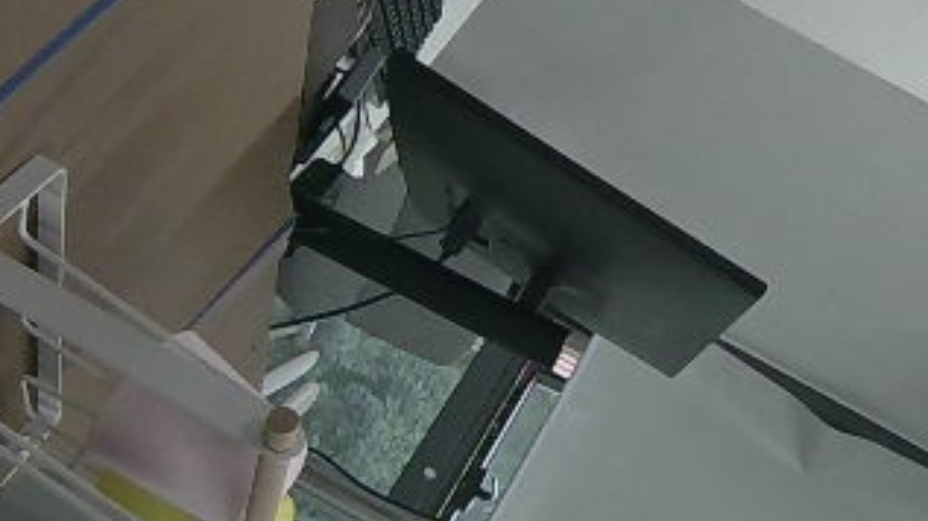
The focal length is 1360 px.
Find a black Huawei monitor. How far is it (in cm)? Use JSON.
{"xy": [630, 279], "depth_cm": 109.8}
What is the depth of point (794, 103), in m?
2.486
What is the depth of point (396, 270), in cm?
118.3
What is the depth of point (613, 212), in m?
0.975
